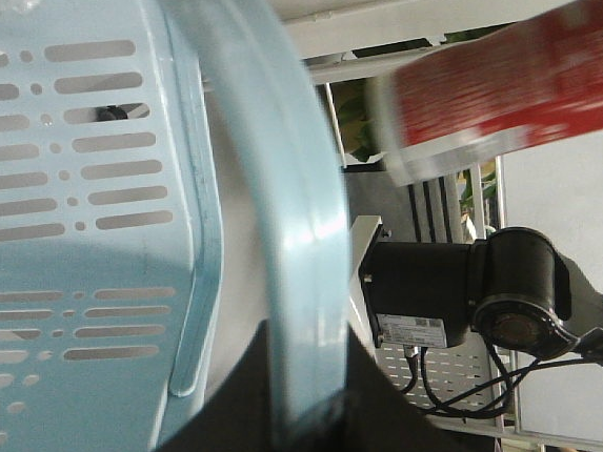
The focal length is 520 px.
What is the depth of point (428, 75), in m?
0.225
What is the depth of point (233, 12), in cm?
7.2
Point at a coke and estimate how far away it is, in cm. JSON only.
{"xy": [526, 82], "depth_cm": 20.5}
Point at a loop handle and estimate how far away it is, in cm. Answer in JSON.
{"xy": [306, 235], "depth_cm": 7.3}
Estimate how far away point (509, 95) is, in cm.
20.8
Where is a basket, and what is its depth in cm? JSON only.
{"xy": [85, 204], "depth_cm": 27.0}
